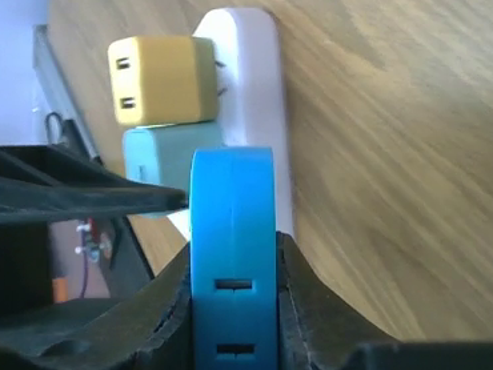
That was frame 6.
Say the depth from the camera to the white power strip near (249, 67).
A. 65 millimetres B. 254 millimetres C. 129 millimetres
B.
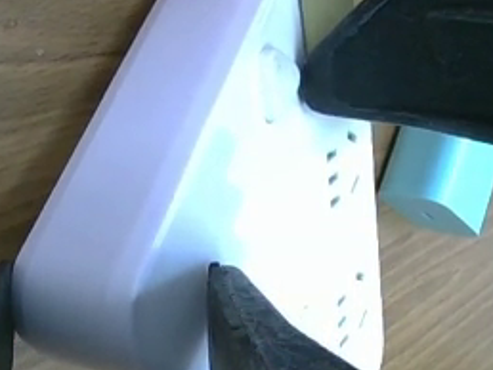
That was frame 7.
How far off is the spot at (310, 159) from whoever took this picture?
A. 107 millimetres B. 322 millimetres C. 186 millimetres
C.
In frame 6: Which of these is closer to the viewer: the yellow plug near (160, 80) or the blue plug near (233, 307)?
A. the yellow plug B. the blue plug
B.
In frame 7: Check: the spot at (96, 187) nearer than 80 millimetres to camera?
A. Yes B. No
B.
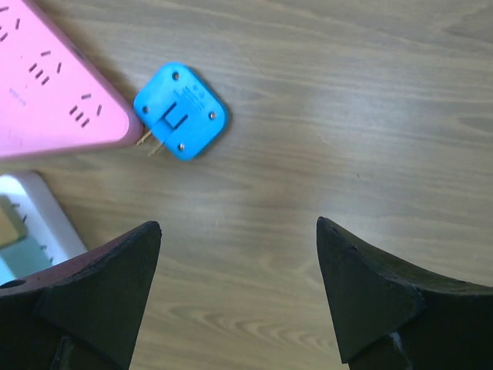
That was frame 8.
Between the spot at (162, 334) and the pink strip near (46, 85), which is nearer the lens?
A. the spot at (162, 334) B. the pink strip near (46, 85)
B.
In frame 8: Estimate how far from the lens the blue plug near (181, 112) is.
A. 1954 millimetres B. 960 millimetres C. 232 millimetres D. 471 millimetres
C.
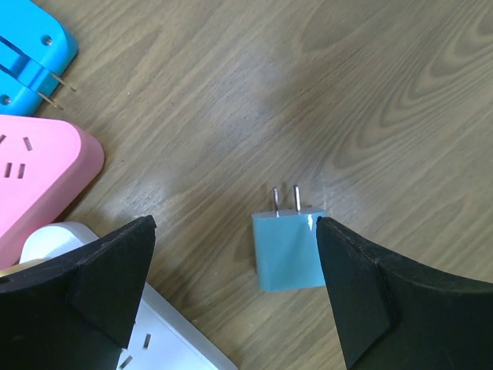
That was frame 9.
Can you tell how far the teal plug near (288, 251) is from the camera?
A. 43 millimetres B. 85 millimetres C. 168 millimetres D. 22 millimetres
C.
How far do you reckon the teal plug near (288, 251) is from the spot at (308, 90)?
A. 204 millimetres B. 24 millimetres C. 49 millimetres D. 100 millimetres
D.
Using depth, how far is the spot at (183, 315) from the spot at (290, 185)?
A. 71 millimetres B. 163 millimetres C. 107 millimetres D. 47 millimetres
C.
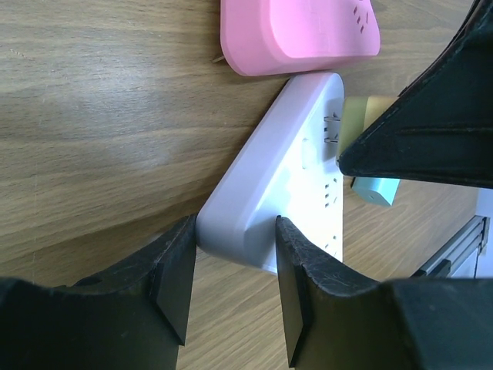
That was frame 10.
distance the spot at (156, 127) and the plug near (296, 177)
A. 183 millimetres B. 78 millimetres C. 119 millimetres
B.
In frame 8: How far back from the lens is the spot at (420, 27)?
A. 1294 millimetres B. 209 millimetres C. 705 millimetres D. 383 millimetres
B.
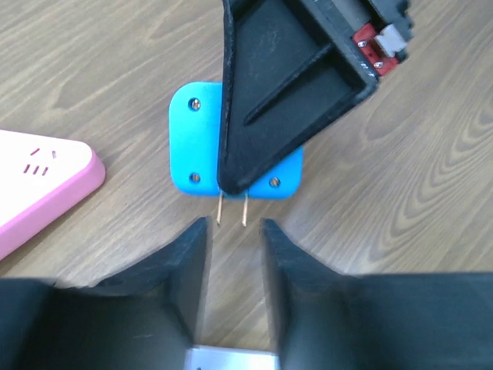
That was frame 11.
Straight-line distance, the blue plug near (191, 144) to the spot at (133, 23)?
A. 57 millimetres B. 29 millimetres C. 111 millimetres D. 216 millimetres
D.
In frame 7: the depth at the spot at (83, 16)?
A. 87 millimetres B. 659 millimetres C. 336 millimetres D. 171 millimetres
D.
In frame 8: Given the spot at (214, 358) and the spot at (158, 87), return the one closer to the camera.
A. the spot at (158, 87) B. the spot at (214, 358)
A.
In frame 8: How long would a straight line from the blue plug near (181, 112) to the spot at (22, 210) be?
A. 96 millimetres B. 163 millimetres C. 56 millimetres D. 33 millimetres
B.
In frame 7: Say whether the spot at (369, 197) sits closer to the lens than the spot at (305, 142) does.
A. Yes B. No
B.
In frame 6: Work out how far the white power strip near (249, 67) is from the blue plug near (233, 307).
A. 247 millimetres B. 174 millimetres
B.
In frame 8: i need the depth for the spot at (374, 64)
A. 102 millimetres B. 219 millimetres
B.
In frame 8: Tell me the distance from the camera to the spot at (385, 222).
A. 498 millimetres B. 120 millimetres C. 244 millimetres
C.
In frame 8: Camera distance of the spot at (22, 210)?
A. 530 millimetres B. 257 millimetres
B.
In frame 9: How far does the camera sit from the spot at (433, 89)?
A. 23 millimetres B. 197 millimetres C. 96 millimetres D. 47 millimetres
B.
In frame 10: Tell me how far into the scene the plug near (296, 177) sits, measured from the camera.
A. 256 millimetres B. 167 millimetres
B.
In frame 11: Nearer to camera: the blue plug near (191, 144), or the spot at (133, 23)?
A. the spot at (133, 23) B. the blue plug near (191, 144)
B.
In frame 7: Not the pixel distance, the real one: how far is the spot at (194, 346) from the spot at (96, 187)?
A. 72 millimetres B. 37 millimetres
B.
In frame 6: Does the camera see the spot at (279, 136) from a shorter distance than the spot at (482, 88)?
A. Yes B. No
B.
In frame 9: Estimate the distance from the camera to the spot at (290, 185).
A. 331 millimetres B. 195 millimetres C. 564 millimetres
B.
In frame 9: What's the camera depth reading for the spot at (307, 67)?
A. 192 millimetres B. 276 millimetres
A.
